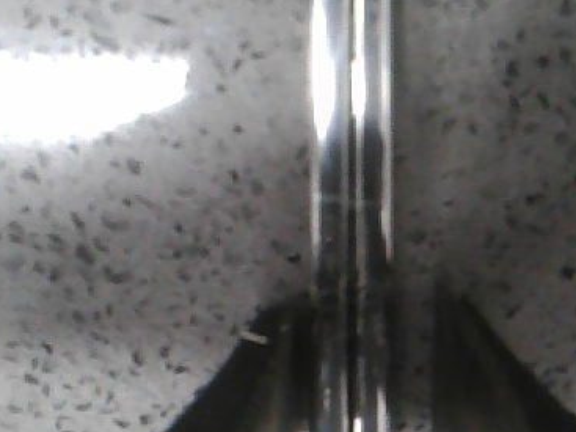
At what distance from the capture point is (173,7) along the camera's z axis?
10.4cm

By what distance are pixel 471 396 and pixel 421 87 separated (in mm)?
44

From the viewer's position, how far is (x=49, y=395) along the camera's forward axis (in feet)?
0.42

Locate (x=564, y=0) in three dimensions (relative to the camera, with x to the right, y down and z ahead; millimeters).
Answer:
(39, -30, 104)

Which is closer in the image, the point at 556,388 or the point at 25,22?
the point at 25,22

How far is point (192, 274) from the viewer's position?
12.0cm

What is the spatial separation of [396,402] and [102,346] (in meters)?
0.05

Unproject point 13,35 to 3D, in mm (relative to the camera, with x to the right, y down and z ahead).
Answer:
(-36, -24, 105)

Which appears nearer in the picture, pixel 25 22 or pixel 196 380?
pixel 25 22

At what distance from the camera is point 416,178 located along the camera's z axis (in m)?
0.11

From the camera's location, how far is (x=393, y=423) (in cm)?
13.1

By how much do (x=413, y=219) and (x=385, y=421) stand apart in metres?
0.04

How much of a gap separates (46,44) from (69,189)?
21mm

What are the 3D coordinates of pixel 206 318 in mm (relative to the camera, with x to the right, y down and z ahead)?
(-12, 16, 123)

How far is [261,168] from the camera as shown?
113 mm

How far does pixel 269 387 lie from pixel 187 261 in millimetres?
33

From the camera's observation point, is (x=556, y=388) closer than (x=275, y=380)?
No

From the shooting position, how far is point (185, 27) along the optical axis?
105mm

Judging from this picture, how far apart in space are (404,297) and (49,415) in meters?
0.06

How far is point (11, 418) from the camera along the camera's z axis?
0.423 feet

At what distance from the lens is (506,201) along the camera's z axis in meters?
0.12
